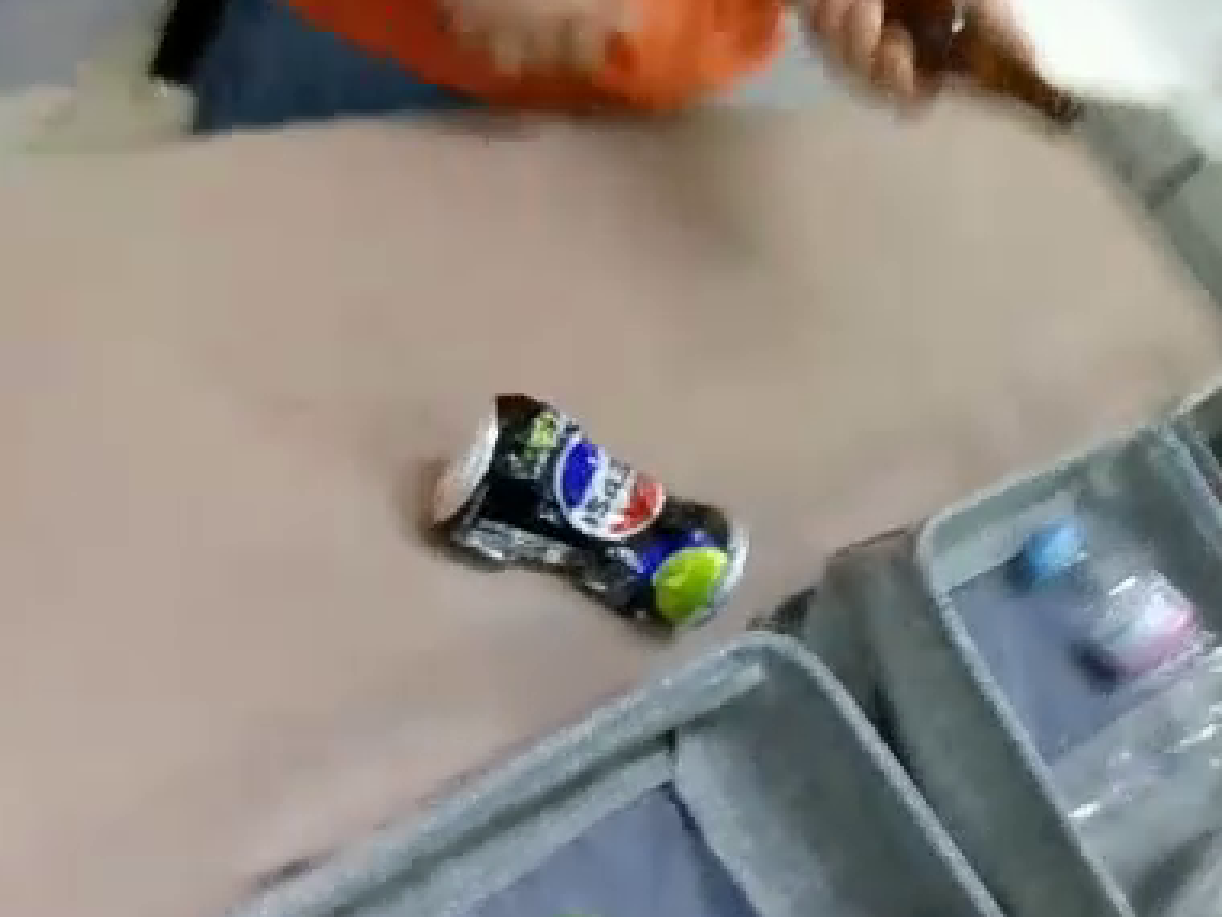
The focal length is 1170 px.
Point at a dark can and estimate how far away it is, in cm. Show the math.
Pixel: (586, 513)
Edge pixels: (462, 455), (713, 612)
Size in the image = sqrt((713 - 462)^2 + (612 - 455)^2) = 296 px
True size: about 12.5 cm
Distance from the camera = focal length * true size / size in the image = 1170 * 12.5 / 296 = 49.4 cm
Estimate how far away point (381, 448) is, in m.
0.487
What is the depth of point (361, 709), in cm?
43.0
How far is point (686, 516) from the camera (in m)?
0.495
